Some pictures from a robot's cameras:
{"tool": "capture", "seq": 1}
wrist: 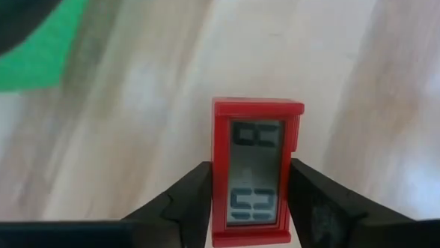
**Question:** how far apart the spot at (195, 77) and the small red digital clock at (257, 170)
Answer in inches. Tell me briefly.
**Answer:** Straight line: 2.5 inches.

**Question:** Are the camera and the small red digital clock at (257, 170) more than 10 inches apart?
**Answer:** Nope.

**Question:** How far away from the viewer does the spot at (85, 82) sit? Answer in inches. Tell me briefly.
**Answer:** The spot at (85, 82) sits about 5.2 inches away.

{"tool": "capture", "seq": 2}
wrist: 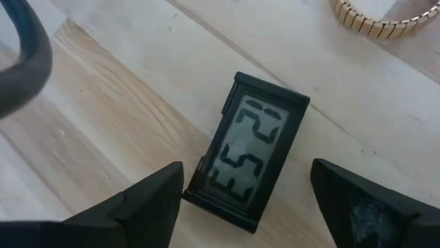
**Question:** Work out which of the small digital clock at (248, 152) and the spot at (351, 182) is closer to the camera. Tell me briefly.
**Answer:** the spot at (351, 182)

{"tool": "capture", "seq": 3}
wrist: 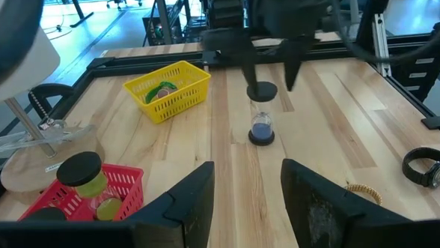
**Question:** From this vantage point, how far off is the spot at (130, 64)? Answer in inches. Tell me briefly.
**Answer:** About 27.6 inches.

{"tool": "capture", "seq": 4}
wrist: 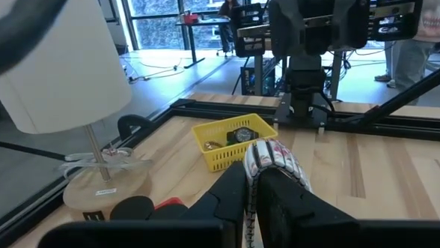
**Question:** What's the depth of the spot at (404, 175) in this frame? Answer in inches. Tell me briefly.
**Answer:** About 16.0 inches from the camera.

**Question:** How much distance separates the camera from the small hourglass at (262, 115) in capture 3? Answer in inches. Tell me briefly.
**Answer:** Around 16.4 inches.

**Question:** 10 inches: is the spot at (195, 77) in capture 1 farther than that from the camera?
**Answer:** Nope.

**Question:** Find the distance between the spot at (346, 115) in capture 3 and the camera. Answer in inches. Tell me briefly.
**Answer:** 17.9 inches from the camera.

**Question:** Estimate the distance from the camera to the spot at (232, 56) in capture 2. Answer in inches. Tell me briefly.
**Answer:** Looks like 5.1 inches.

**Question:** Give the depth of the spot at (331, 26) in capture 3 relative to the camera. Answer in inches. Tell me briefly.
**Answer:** Depth: 11.8 inches.

